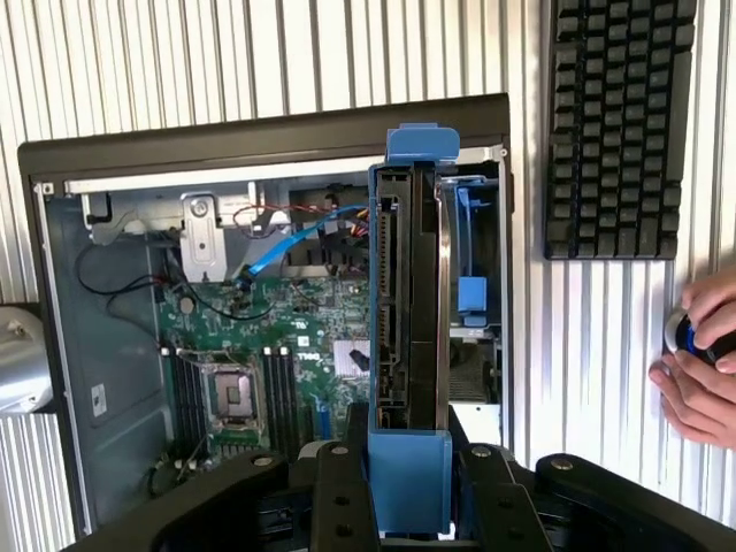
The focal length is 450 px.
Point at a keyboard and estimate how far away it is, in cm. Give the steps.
Position in the image: (622, 58)
Edge pixels: (550, 126), (685, 131)
Apparent span = √((685 - 550)² + (131 - 126)²) = 135 px
Physical span ≈ 12.0 cm
Depth = focal length · physical span / apparent span = 450 · 12.0 / 135 = 40.0 cm
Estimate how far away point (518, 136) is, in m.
0.47
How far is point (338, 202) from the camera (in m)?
0.41
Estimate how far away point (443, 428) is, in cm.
11.7
